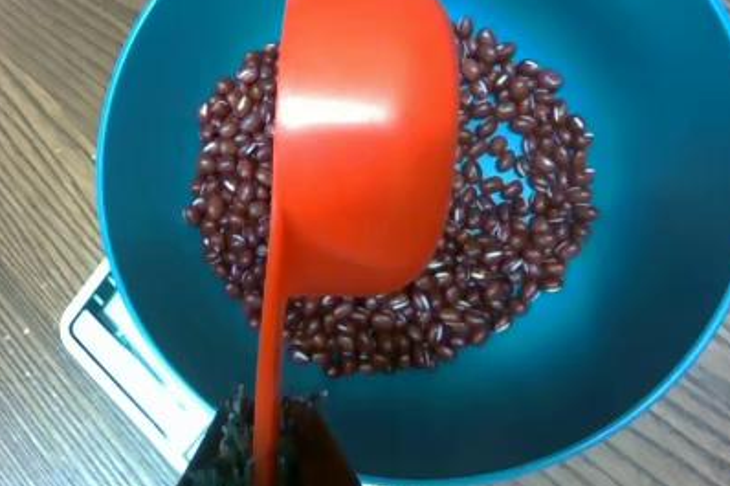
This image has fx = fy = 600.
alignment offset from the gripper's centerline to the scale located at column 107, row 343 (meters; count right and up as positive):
(-0.076, -0.085)
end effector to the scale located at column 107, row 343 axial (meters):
0.134
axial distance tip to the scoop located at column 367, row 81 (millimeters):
22
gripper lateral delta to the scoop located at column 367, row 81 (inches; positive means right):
0.5
